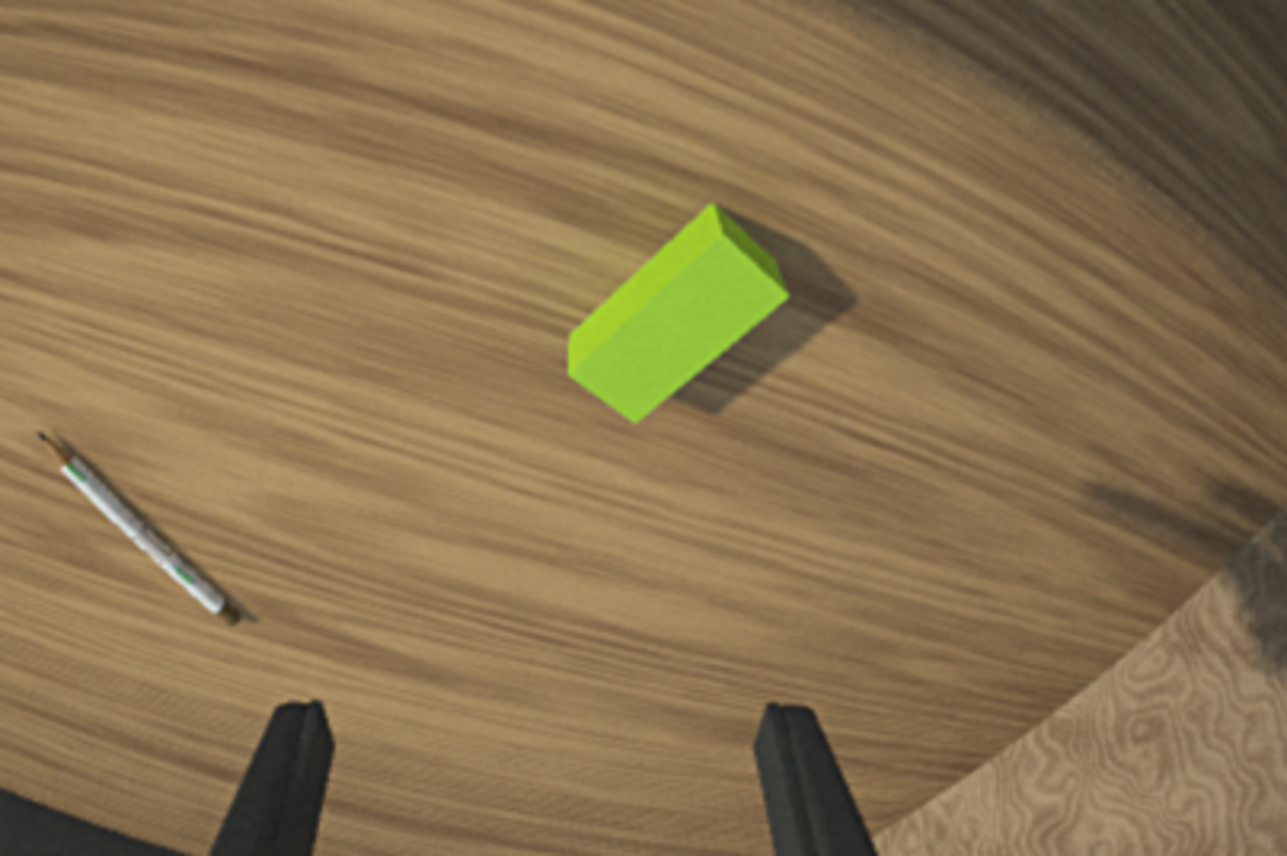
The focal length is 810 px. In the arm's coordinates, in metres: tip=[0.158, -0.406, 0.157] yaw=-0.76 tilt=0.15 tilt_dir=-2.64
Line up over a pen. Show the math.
Pen: pixel (142, 535)
Where the gripper would land: (573, 220)
Error right in the picture ~ -0.185 m
Error up in the picture ~ -0.142 m
Picture right, in the arm's axes = (cos(yaw), sin(yaw)) = (cos(-0.76), sin(-0.76)) = (0.725, -0.689)
Picture up, in the arm's axes = (-sin(yaw), cos(yaw)) = (0.689, 0.725)
Move = error right * picture right + error up * picture up = -0.185 * (0.725, -0.689) + (-0.142) * (0.689, 0.725) = (-0.232, 0.025) m
Goal = tip + move = (0.158, -0.406) + (-0.232, 0.025) = (-0.074, -0.381) m
Distance to move = sqrt((-0.232)**2 + 0.025**2) = 0.233 m
Lined up to begin with (within 0.02 m)? 0.233 >= 0.02, so no
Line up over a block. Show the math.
Block: pixel (675, 314)
Where the gripper would land: (573, 220)
Error right in the picture ~ 0.030 m
Error up in the picture ~ -0.018 m
Picture right, in the arm's axes = (cos(yaw), sin(yaw)) = (cos(-0.76), sin(-0.76)) = (0.725, -0.689)
Picture up, in the arm's axes = (-sin(yaw), cos(yaw)) = (0.689, 0.725)
Move = error right * picture right + error up * picture up = 0.030 * (0.725, -0.689) + (-0.018) * (0.689, 0.725) = (0.009, -0.034) m
Goal = tip + move = (0.158, -0.406) + (0.009, -0.034) = (0.167, -0.440) m
Distance to move = sqrt(0.009**2 + (-0.034)**2) = 0.035 m
Lined up to begin with (within 0.02 m)? 0.035 >= 0.02, so no
